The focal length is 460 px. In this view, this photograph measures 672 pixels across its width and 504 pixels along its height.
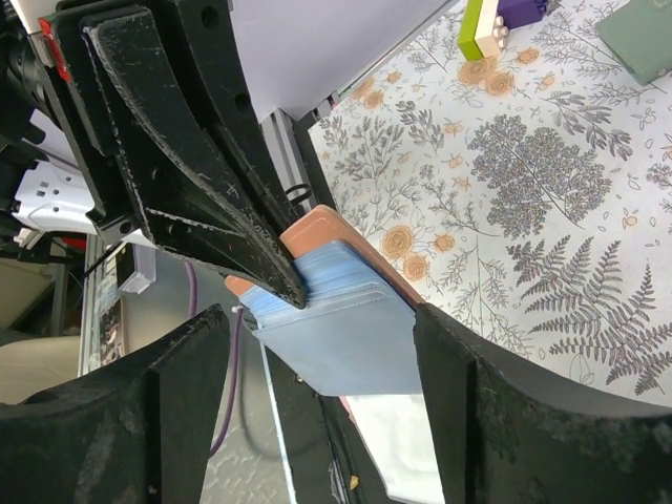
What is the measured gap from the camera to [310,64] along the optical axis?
699 millimetres

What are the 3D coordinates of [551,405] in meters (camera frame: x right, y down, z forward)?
(0.032, 0.023, 0.067)

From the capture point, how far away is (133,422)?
0.247ft

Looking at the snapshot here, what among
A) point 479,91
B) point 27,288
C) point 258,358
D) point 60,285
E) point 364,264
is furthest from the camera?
point 27,288

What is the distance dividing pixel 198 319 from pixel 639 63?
1.460 ft

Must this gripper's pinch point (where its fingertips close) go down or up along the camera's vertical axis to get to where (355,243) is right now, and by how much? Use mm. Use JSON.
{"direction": "up", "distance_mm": 23}

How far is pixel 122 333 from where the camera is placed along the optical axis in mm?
774

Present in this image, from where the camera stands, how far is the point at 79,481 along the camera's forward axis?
5.9cm

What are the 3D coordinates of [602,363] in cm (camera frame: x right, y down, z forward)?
(20.2, 8.5, 34.7)

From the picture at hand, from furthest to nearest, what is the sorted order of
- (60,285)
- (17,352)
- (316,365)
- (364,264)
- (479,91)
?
(60,285) → (17,352) → (479,91) → (316,365) → (364,264)

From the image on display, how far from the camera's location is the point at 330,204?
59.0 centimetres

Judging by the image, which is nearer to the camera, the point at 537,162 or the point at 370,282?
the point at 370,282

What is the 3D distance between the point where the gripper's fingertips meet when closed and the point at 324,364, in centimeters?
6.5

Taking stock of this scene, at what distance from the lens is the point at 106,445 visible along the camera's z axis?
0.066 meters

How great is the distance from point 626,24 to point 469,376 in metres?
0.456

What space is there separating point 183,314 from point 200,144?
57.8cm

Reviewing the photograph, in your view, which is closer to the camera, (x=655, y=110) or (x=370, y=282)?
(x=370, y=282)

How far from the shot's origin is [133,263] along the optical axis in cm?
77.5

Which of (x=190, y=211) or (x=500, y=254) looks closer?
(x=190, y=211)

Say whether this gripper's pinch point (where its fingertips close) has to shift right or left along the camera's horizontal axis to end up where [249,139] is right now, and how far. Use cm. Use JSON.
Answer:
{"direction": "left", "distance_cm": 2.9}

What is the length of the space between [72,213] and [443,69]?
1.462 ft

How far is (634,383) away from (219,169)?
33.1cm

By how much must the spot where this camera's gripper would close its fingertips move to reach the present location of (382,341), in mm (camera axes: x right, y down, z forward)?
(22, 14, 23)

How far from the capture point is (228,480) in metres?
0.523

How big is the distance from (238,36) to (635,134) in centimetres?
50.6

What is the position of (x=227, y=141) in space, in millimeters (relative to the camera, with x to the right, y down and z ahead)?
(-42, -43, 175)

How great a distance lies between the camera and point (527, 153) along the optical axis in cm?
44.8
